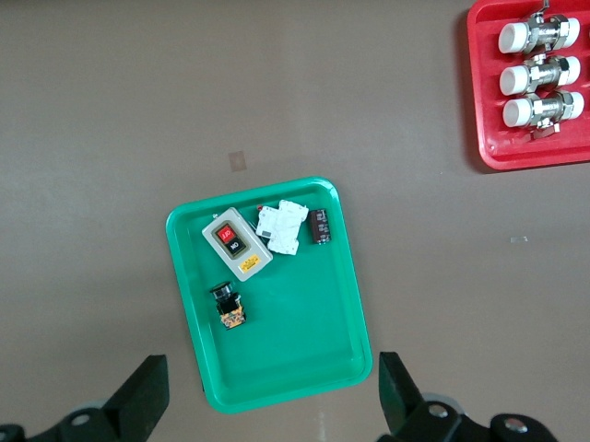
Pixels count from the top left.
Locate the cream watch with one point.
I can't find the cream watch in this picture.
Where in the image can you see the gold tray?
No gold tray in view, so I can't say.
Between the spot at pixel x=256, y=170 and the green tray located at x=303, y=369, how far is it?
0.327 m
